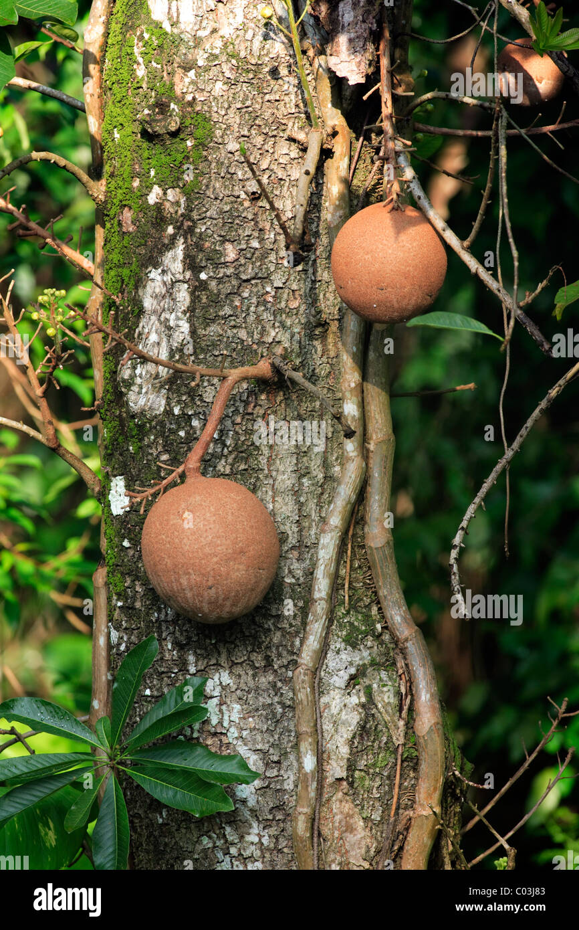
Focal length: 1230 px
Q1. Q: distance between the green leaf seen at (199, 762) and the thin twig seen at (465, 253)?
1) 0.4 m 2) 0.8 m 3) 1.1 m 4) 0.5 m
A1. 2

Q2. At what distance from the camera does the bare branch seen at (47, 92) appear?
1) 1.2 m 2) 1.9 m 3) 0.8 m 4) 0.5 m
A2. 2

